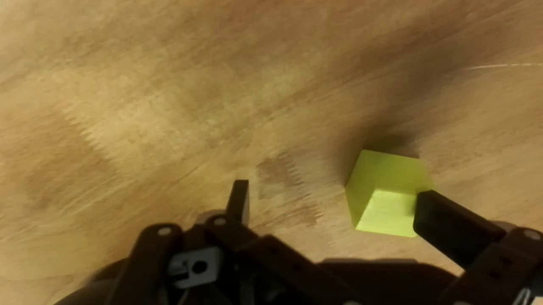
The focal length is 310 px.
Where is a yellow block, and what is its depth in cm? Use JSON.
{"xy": [389, 178], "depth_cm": 15.2}
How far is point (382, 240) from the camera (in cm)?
20.5
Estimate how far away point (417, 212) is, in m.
0.156
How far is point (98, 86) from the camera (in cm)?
14.3
